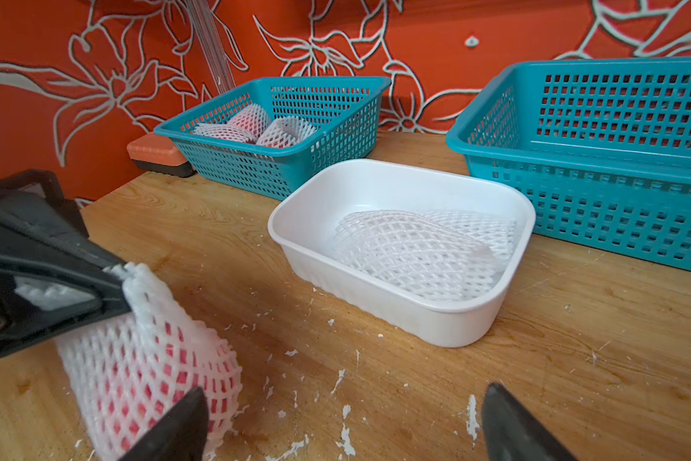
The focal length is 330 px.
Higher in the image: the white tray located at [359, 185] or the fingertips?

The white tray located at [359, 185] is higher in the image.

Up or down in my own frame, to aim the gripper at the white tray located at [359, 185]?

Shift down.

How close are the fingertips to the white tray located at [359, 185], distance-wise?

363 millimetres from the fingertips.

